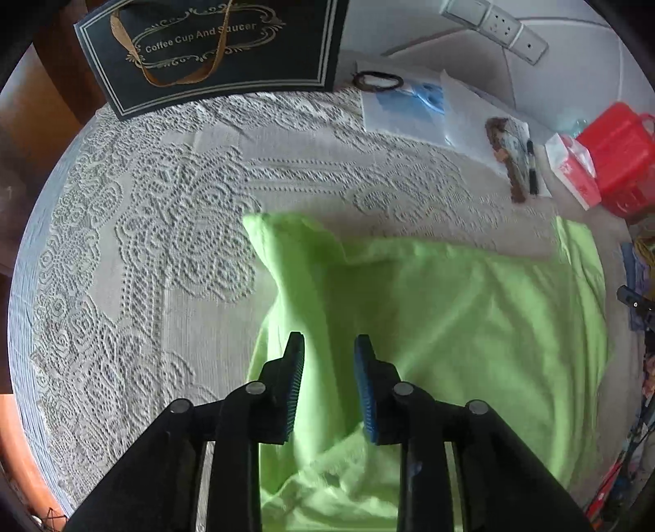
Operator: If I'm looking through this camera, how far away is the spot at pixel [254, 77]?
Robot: About 0.196 metres from the camera.
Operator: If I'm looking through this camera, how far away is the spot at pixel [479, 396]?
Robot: It's about 0.168 metres away.
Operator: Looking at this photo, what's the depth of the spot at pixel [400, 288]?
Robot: It's roughly 0.183 metres from the lens.
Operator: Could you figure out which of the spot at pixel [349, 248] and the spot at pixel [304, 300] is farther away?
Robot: The spot at pixel [349, 248] is further away.
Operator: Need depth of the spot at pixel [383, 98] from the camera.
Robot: 0.230 metres.
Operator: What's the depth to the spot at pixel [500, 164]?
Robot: Estimated at 0.231 metres.
